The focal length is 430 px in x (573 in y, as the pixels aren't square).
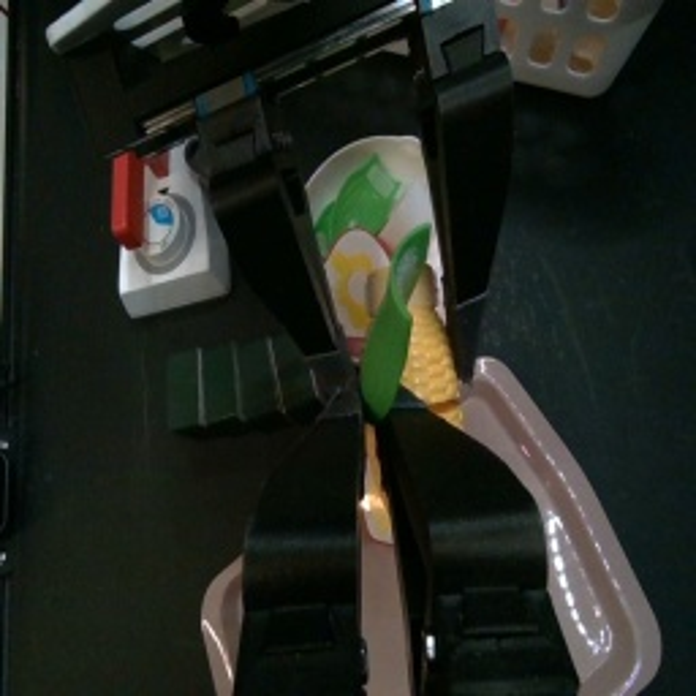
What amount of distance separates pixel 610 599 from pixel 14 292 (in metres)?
0.43

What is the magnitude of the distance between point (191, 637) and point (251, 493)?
0.237ft

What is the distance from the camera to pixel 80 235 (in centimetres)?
33.4

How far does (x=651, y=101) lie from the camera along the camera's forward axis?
0.27 m

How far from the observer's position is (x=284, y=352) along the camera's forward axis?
0.801 feet

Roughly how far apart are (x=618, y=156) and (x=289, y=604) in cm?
29.9

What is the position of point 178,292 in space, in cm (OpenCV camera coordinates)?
(-11.5, -3.3, 28.7)

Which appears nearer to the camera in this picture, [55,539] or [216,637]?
[216,637]

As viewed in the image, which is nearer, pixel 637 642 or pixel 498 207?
pixel 498 207

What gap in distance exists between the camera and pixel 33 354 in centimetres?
31.8

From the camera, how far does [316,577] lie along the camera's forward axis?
71 mm

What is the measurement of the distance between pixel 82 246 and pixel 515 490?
35.7 centimetres

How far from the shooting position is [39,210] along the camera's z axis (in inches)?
13.64

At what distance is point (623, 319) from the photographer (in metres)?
0.25

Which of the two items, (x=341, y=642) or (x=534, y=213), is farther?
(x=534, y=213)

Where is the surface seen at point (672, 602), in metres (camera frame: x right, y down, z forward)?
(0.166, 0.094, 0.217)

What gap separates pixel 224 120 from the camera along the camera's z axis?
0.386 feet
